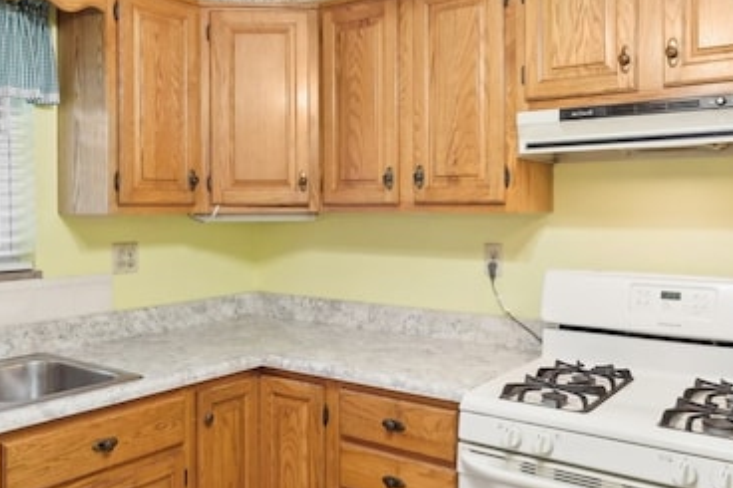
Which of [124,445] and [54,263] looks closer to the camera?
[124,445]

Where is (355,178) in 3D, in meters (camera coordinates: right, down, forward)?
(-0.04, -0.25, 2.69)

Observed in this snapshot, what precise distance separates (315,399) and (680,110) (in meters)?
1.41

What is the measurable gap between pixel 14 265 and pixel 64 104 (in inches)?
23.6

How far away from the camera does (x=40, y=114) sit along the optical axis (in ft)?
8.25

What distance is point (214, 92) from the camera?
2717 millimetres

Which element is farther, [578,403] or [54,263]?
[54,263]

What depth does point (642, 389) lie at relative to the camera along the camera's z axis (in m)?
2.09

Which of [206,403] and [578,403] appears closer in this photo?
[578,403]

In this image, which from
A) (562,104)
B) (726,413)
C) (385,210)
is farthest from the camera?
(385,210)

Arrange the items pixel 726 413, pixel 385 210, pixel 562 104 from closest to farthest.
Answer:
pixel 726 413, pixel 562 104, pixel 385 210

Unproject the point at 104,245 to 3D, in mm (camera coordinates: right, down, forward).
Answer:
(-1006, 7, 2722)

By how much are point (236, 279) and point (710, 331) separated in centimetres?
197

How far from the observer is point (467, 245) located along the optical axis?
276cm

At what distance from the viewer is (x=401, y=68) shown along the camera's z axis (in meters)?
2.55

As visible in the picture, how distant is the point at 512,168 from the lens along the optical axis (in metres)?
2.33

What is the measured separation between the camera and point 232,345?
264 cm

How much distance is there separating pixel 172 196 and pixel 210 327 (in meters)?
0.69

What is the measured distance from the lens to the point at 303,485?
2415 millimetres

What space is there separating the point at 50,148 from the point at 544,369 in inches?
73.5

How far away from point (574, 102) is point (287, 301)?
5.29 feet

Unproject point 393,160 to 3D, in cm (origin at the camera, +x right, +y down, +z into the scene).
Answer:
(10, -30, 258)

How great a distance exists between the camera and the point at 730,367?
6.99ft
